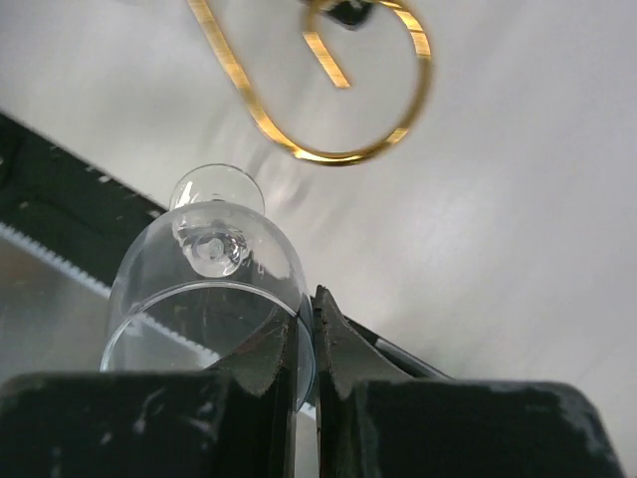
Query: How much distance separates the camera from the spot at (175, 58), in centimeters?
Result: 36.8
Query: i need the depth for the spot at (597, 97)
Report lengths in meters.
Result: 0.329
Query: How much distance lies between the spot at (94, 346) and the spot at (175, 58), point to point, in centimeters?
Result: 34.1
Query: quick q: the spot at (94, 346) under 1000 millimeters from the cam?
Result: yes
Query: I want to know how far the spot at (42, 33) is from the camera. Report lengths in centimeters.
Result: 37.8
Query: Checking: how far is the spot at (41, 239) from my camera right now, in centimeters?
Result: 43.4
